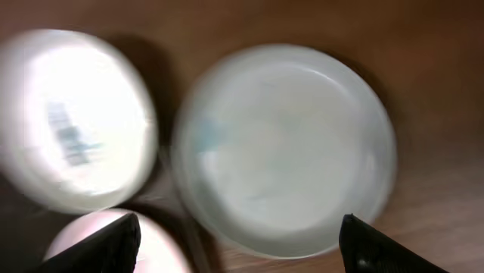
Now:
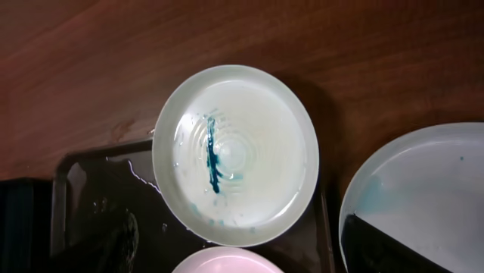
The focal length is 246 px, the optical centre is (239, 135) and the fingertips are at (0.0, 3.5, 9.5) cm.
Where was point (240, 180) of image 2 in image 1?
[94, 147]
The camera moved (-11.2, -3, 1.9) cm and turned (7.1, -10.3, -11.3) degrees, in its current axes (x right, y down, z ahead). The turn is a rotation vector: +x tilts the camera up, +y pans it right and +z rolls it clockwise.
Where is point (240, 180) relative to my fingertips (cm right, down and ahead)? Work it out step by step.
Match in image 1: (94, 147)
Lens distortion: small
With the camera's turn undone = (94, 147) rotated by (-7.1, 10.3, 11.3) degrees = (145, 153)
Parallax in x = 145 − 240 = -95 px
Pixels from centre = 145 − 239 = -94 px
Depth = (focal length × move right − pixels from centre × move ahead) ÷ parallax = (246 × (-11.2) − (-94) × 1.9) ÷ (-95) = (-2755.2 − (-178.6)) ÷ (-95) = -2576.6 ÷ (-95) = 27.1 cm
Right of the camera = (x − centre x) × depth ÷ focal length = (240 − 239) × 27.1 ÷ 246 = 0.1 cm
Down from the camera = (y − centre y) × depth ÷ focal length = (180 − 135) × 27.1 ÷ 246 = 5.0 cm
Offset = (right, down, depth) − fingertips = (0.1, 5.0, 27.1) − (0.0, 3.5, 9.5) = (0.1, 1.5, 17.6) cm
Would closing now pinch that exact spot? no
